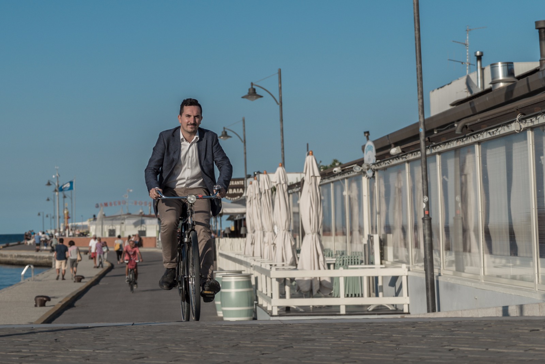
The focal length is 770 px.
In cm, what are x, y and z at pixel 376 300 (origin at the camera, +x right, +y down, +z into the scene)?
(193, 219, 1421)

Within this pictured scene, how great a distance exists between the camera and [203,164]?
7.42m

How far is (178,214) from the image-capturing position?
7.39 meters

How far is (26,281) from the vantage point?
3566cm

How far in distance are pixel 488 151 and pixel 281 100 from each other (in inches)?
559

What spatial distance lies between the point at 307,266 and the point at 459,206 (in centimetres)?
346

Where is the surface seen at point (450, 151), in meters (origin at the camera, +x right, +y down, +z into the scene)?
(3.59, -0.62, 15.50)

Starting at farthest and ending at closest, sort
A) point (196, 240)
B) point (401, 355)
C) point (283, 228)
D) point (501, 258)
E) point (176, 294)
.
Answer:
point (176, 294) > point (283, 228) > point (501, 258) > point (196, 240) > point (401, 355)

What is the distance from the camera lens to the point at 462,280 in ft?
48.2

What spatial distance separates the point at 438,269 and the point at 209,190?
10.1m

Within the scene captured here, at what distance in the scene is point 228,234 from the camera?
226ft

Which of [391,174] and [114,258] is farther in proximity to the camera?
[114,258]

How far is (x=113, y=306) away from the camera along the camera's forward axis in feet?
76.2

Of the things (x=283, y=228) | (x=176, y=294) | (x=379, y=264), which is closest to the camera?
(x=379, y=264)

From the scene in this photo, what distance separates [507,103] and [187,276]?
36.9 feet

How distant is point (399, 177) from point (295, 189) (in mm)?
13318

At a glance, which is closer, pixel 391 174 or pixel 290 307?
pixel 290 307

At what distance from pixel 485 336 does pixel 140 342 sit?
8.52 feet

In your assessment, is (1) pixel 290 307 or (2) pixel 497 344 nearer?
(2) pixel 497 344

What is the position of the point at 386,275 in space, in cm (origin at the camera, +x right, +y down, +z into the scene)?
(205, 168, 1391)

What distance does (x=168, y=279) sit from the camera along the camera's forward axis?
748cm

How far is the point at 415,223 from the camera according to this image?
17.9 metres

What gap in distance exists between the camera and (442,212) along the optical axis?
53.0ft
